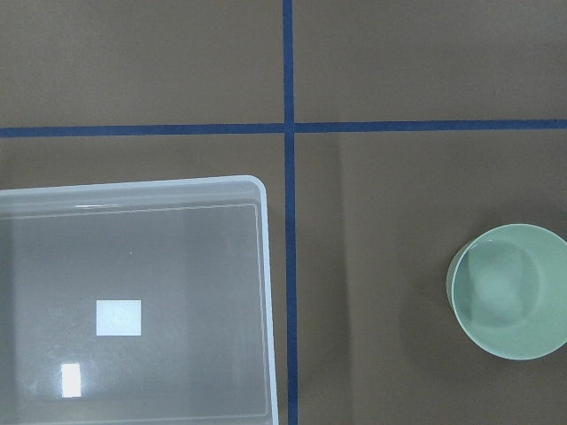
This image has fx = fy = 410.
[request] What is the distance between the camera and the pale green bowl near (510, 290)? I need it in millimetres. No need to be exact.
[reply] 402 millimetres
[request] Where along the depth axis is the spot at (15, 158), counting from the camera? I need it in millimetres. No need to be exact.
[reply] 411 millimetres
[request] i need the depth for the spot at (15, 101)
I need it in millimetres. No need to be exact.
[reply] 411 millimetres
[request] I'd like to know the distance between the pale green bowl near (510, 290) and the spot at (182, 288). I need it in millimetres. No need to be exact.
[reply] 322 millimetres
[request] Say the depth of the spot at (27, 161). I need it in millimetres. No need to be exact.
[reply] 411 millimetres
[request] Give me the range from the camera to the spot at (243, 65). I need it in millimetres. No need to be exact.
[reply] 408 millimetres
